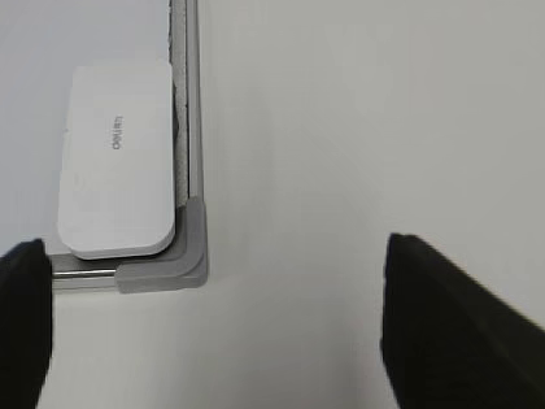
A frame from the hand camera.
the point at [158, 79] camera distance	38 cm
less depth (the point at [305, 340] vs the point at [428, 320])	the point at [428, 320]
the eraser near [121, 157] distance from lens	35 cm
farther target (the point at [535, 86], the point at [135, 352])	the point at [535, 86]
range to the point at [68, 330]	33 cm
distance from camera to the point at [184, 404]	32 cm
